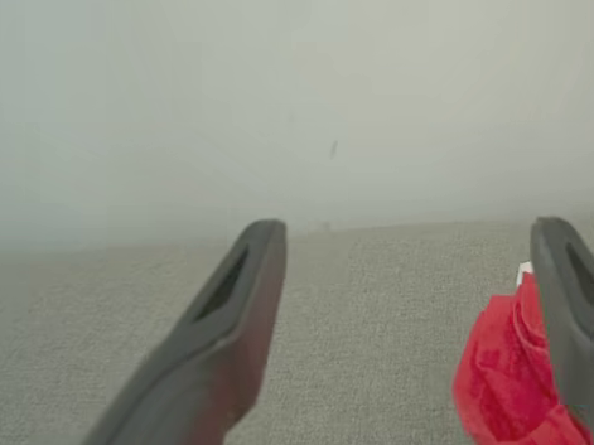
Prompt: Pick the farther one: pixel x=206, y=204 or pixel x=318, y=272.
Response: Pixel x=206, y=204.

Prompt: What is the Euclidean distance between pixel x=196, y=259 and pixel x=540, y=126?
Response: 29.5 cm.

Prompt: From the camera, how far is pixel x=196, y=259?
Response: 45.3 cm.

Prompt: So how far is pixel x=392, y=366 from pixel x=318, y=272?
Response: 10.1 cm.

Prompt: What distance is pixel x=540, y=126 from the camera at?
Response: 49.6 cm.

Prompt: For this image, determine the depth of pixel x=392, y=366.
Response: 31.8 cm.

